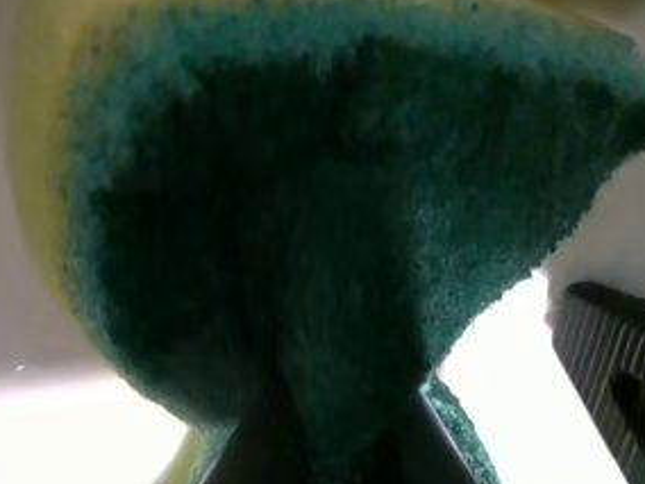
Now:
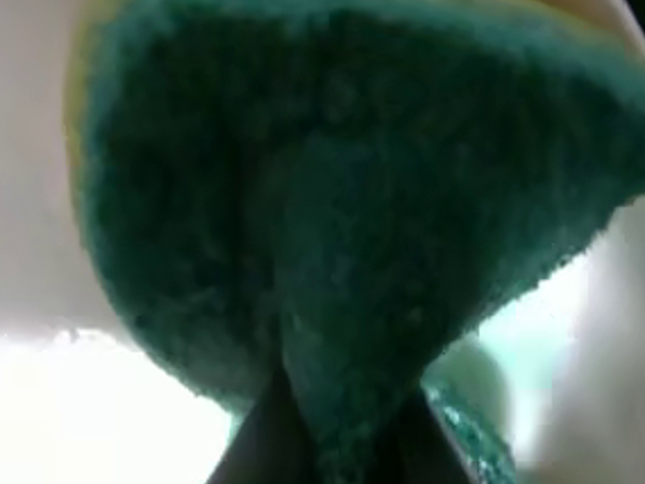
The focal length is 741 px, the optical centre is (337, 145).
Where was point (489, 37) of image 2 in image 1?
moved
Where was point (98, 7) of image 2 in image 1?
moved
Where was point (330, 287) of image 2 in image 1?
moved
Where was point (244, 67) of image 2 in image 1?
moved
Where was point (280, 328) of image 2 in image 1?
on the gripper
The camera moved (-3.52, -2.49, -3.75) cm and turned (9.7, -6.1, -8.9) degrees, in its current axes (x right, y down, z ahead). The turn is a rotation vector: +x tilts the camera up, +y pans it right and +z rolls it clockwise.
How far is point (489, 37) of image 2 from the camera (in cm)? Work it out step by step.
Same point in image 1: it moved, so can't triangulate
Depth ~ 7.6 cm
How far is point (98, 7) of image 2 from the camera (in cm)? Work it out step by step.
Same point in image 1: it moved, so can't triangulate
Depth ~ 7.9 cm
